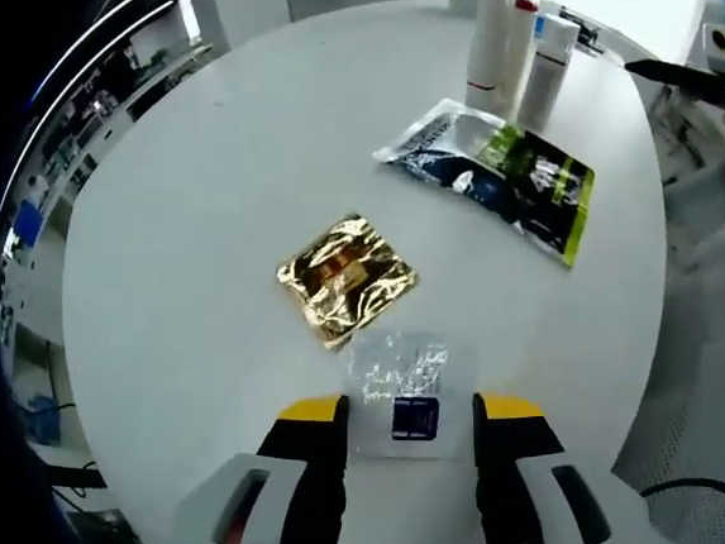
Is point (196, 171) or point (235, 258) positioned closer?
point (235, 258)

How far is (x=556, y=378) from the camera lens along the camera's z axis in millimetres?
108

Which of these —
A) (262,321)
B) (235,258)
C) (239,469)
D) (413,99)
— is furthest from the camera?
(413,99)

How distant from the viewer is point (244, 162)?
0.219 meters

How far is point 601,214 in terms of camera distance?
14.5 centimetres

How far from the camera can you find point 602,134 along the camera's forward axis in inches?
7.45

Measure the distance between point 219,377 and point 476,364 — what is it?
5.81 inches

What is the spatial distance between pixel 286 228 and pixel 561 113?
32.3cm

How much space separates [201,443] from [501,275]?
0.699 ft

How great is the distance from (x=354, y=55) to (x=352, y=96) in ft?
0.572

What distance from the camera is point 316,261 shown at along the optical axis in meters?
0.159

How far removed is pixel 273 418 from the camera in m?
0.124

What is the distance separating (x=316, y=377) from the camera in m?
0.130

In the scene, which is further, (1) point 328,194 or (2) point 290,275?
(1) point 328,194

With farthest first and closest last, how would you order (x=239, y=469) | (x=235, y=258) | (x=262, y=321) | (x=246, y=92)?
(x=246, y=92)
(x=235, y=258)
(x=262, y=321)
(x=239, y=469)

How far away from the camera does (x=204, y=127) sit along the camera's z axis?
0.287 m

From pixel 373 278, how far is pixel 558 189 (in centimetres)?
15.5

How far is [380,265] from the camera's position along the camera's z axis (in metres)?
0.152

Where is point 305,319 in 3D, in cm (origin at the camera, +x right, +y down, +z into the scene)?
(-3.2, 2.6, 14.5)

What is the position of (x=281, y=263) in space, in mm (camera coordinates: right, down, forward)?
(-51, -5, 163)

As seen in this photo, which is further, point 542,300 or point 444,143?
point 444,143

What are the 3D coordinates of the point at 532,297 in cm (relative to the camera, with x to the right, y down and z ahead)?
(9.5, 1.4, 12.9)

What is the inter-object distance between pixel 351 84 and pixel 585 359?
0.348 meters
